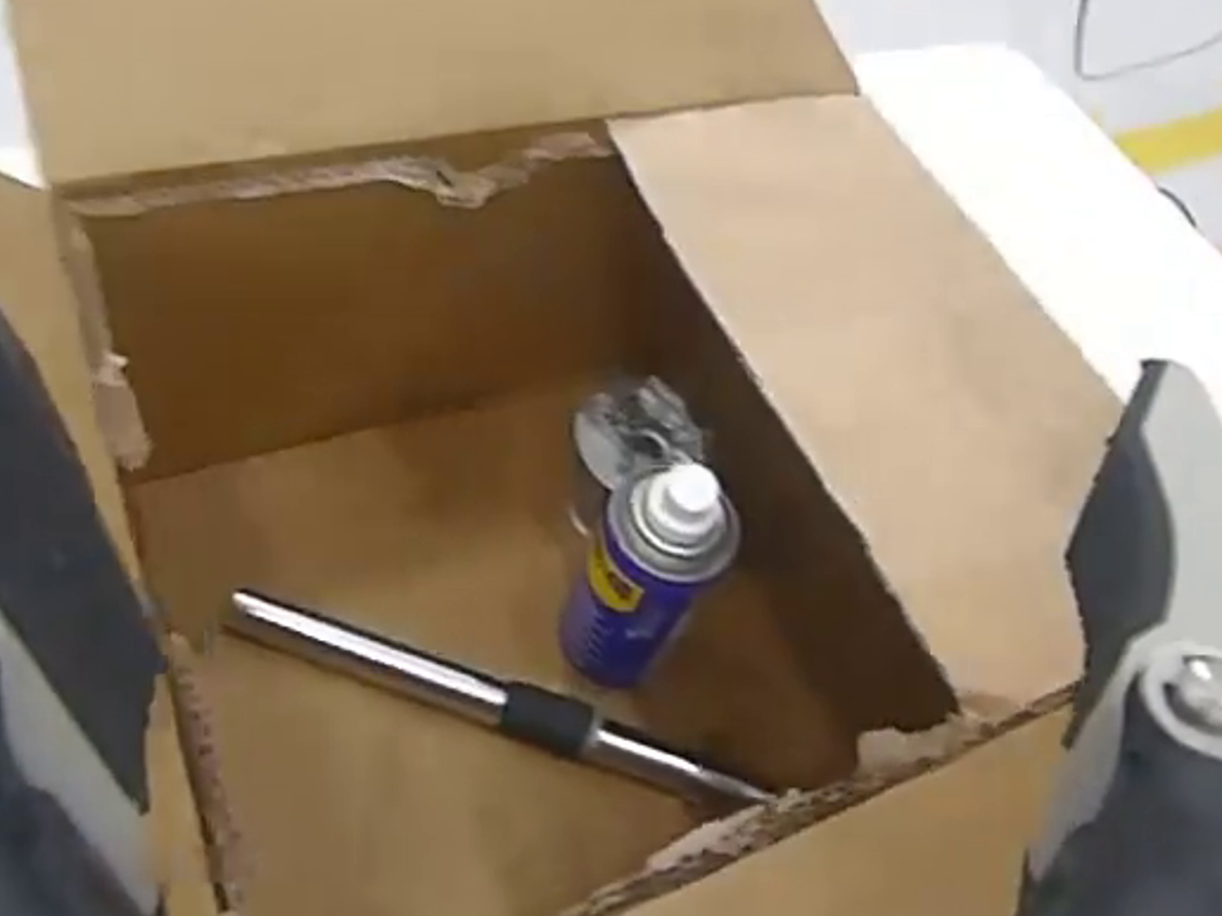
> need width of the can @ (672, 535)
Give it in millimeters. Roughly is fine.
40
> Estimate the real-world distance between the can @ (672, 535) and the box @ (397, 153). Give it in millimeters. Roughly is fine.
152
